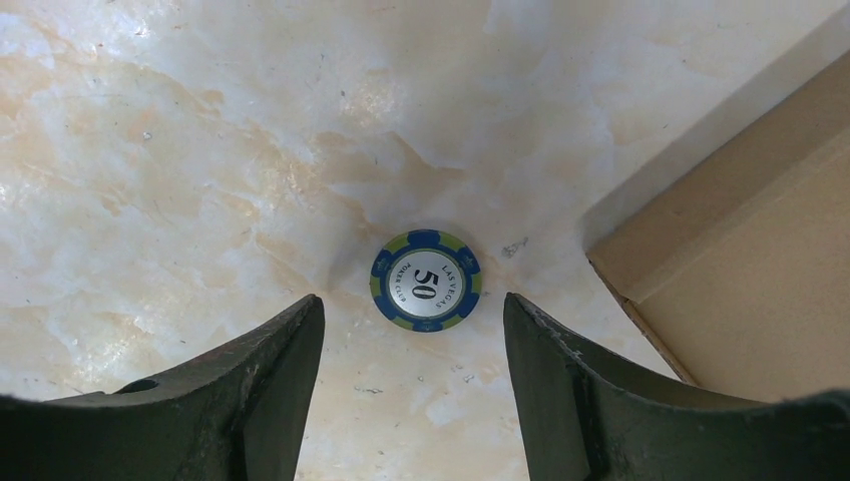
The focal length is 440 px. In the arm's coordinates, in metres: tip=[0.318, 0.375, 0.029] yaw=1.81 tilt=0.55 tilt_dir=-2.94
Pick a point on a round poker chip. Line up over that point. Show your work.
Round poker chip: at (426, 270)
Where the gripper would land: (413, 291)
Offset right in the image ≈ 0.005 m
Offset up in the image ≈ 0.009 m
Image right, in the arm's axes = (cos(yaw), sin(yaw)) = (cos(1.81), sin(1.81)) = (-0.237, 0.972)
Image up, in the arm's axes = (-sin(yaw), cos(yaw)) = (-0.972, -0.237)
Move = offset right × image right + offset up × image up = 0.005 × (-0.237, 0.972) + 0.009 × (-0.972, -0.237) = (-0.010, 0.003) m
New position = tip + move = (0.318, 0.375) + (-0.010, 0.003) = (0.308, 0.378) m
Distance to move = √((-0.010)² + 0.003²) = 0.010 m
Lined up already (within 0.02 m)? 0.010 < 0.02, so yes
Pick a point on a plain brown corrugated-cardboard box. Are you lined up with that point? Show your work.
Plain brown corrugated-cardboard box: at (724, 263)
Where the gripper would land: (413, 291)
Offset right in the image ≈ 0.112 m
Offset up in the image ≈ 0.012 m
Image right, in the arm's axes = (cos(yaw), sin(yaw)) = (cos(1.81), sin(1.81)) = (-0.237, 0.972)
Image up, in the arm's axes = (-sin(yaw), cos(yaw)) = (-0.972, -0.237)
Move = offset right × image right + offset up × image up = 0.112 × (-0.237, 0.972) + 0.012 × (-0.972, -0.237) = (-0.038, 0.106) m
New position = tip + move = (0.318, 0.375) + (-0.038, 0.106) = (0.280, 0.481) m
Distance to move = √((-0.038)² + 0.106²) = 0.113 m
Lined up (within 0.02 m)? 0.113 ≥ 0.02, so no
